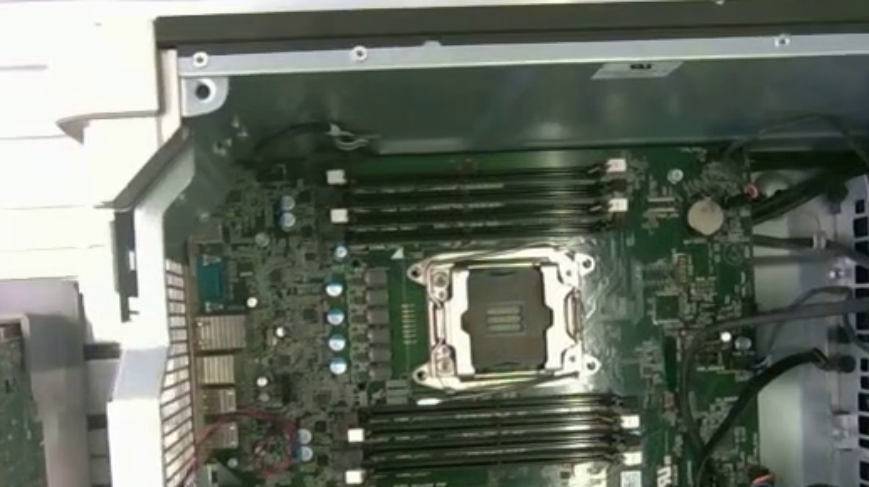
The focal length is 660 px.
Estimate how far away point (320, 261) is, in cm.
35.7
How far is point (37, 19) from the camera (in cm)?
36.9
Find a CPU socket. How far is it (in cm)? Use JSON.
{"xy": [505, 308], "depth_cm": 35.8}
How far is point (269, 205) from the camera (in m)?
0.356
